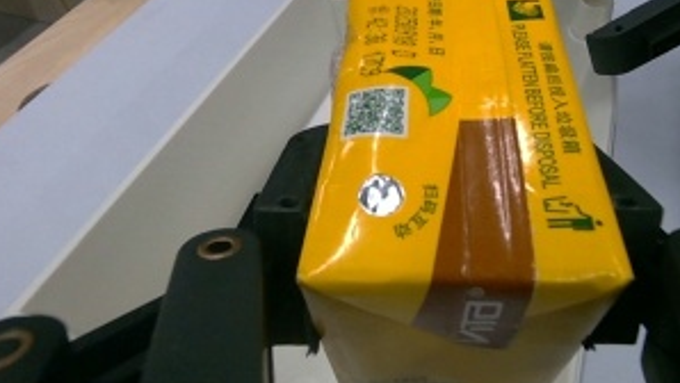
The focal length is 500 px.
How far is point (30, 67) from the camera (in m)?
0.434
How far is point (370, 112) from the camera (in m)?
0.079
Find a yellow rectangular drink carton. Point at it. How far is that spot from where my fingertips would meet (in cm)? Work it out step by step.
Where the fingertips would meet: pixel (423, 167), depth ≈ 11.4 cm
Yellow rectangular drink carton: pixel (457, 169), depth ≈ 7.2 cm
Forward = object depth − fingertip depth = 7.2 − 11.4 = -4.2 cm
Right of the fingertips ≈ 0.1 cm
Down from the fingertips ≈ -0.2 cm
Straight-line distance = √(forward² + right² + down²) = √((-4.2)² + 0.1² + (-0.2)²) = 4.2 cm
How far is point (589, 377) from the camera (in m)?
0.226
